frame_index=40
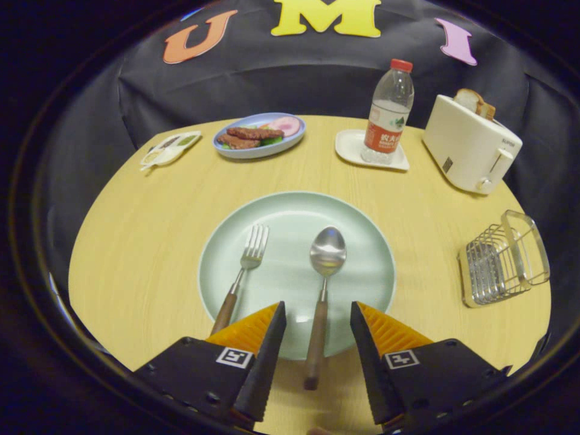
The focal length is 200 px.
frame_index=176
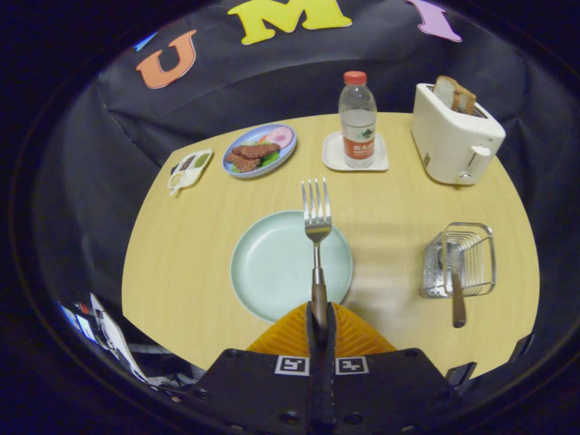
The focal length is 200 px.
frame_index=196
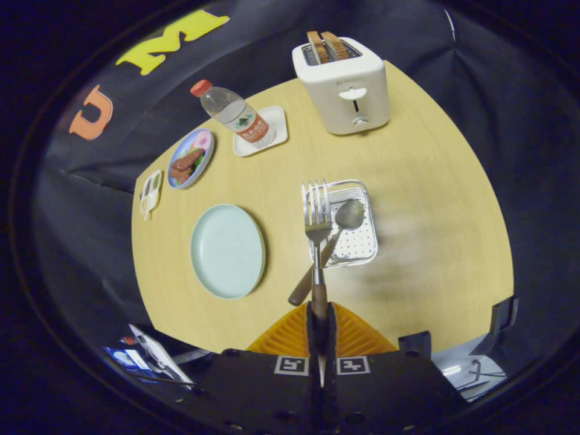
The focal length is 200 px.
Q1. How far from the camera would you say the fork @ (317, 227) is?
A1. Depth: 171 millimetres.

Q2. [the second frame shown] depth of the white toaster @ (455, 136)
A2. It's roughly 187 millimetres from the lens.

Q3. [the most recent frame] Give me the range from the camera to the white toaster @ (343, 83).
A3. It's roughly 189 millimetres from the lens.

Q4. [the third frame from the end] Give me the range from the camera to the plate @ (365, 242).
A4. The plate @ (365, 242) sits about 208 millimetres away.

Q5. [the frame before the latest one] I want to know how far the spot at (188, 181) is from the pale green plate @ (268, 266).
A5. Estimated: 410 millimetres.

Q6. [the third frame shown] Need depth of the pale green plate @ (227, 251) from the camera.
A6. That's 389 millimetres.

